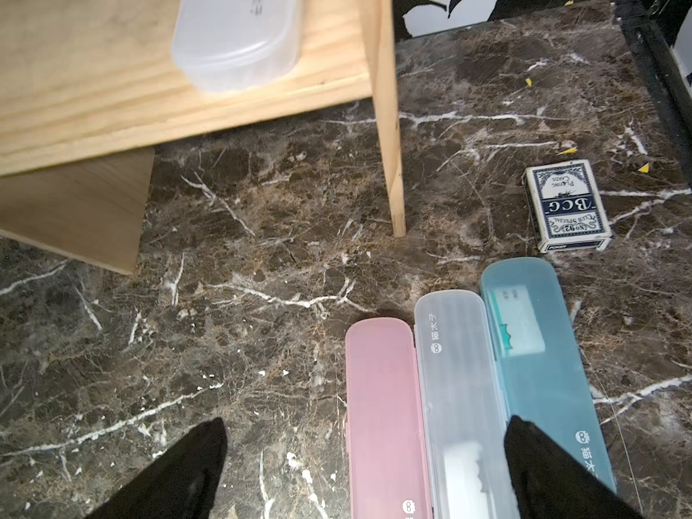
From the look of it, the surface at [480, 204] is 0.350 m from the camera.
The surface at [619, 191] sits 0.317 m from the camera.
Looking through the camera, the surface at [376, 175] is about 0.395 m away.
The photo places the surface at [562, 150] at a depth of 0.347 m.
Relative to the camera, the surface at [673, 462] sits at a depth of 0.237 m.
